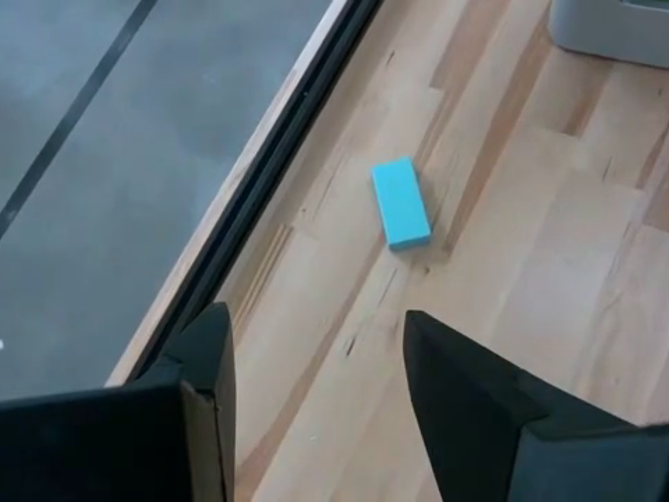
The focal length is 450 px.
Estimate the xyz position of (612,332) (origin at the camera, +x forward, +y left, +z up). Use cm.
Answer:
(27.1, -16.4, -4.8)

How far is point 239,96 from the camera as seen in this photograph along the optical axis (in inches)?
59.01

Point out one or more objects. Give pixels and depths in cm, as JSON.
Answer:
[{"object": "light blue block", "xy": [400, 204], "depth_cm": 30.9}]

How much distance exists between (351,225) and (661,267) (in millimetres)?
192

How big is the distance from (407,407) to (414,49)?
10.60 inches

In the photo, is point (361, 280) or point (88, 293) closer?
point (361, 280)

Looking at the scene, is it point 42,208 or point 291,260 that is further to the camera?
point 42,208

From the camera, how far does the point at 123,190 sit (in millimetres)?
1474

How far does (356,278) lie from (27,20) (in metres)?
2.29

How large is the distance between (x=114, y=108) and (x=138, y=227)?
0.51 m

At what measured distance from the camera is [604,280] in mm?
281

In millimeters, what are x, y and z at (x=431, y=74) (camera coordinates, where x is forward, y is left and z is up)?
(350, -74, 135)

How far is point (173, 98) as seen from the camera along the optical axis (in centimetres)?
155.3

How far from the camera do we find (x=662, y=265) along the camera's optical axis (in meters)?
0.28

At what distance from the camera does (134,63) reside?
1.65 metres

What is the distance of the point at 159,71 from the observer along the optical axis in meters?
1.61

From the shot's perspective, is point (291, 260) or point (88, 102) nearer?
point (291, 260)

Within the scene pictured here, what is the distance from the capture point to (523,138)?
1.047 feet
